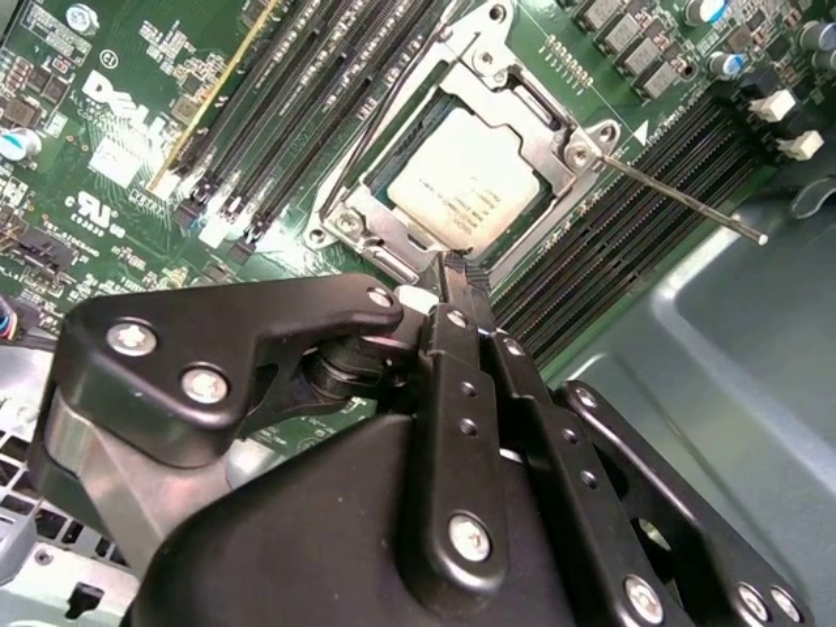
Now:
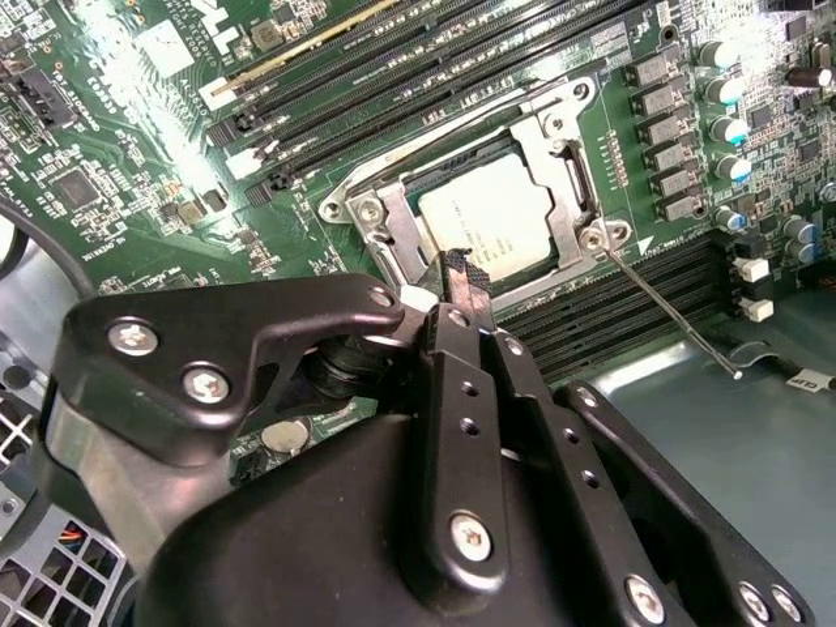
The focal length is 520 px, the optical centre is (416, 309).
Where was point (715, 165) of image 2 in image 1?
[682, 15]
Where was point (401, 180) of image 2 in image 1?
[363, 182]
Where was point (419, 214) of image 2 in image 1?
[395, 206]
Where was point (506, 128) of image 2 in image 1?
[437, 87]
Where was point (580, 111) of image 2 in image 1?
[507, 33]
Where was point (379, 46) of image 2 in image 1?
[285, 69]
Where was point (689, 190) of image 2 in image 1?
[664, 55]
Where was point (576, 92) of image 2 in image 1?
[494, 16]
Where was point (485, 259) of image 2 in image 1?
[477, 220]
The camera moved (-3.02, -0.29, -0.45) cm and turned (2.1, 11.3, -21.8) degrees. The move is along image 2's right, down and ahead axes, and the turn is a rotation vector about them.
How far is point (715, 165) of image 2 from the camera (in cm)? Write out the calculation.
Same point in image 1: (682, 15)
Lens distortion: small
With the camera's turn undone = (682, 15) rotated by (-2.1, -11.3, 21.8) degrees = (637, 153)
Disparity in x = 637 - 715 = -78 px
Pixels from centre = 637 - 416 = 221 px
Depth = (focal length · move right - pixels from centre · move ahead) / disparity = (520 · (-3.02) - 221 · (-0.45)) / (-78) = (-1570.4 - (-99.45)) / (-78) = -1470.95 / (-78) = 18.9 cm
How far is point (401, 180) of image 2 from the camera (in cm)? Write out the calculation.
Same point in image 1: (363, 182)
Lens distortion: small
With the camera's turn undone = (363, 182) rotated by (-2.1, -11.3, 21.8) degrees = (309, 168)
Disparity in x = 309 - 401 = -92 px
Pixels from centre = 309 - 416 = -107 px
Depth = (focal length · move right - pixels from centre · move ahead) / disparity = (520 · (-3.02) - (-107) · (-0.45)) / (-92) = (-1570.4 - 48.15) / (-92) = -1618.55 / (-92) = 17.6 cm
